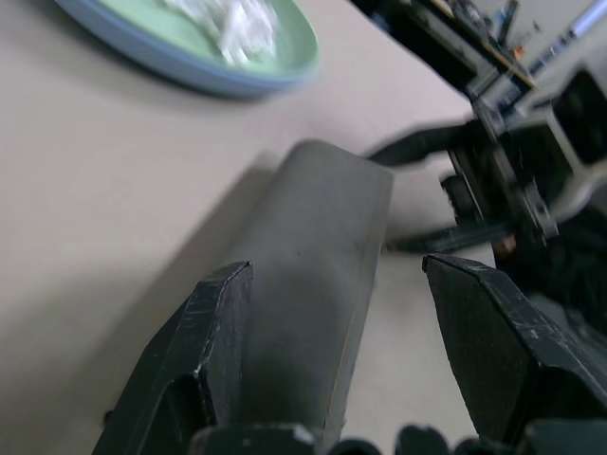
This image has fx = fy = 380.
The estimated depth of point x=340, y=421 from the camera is 10.6 centimetres.
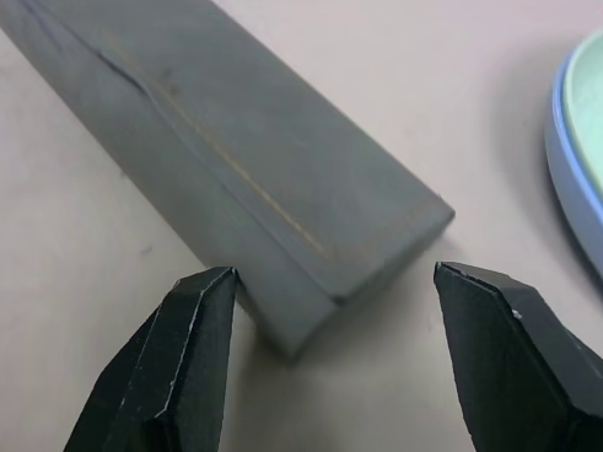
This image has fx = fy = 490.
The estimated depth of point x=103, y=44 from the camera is 12.3 centimetres.
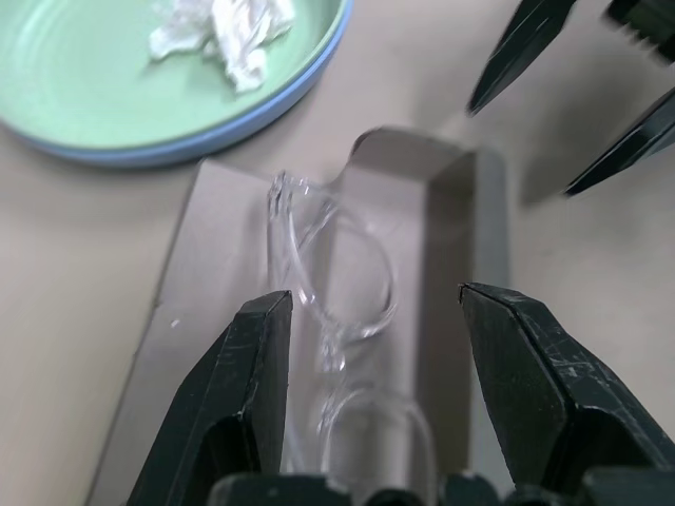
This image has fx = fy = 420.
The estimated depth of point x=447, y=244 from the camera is 16.2 centimetres.
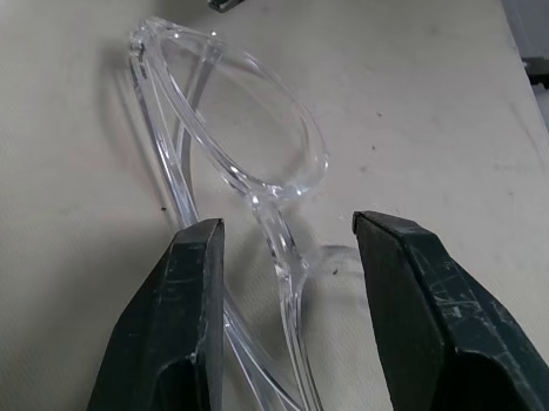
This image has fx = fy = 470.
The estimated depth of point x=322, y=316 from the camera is 11.3 centimetres.
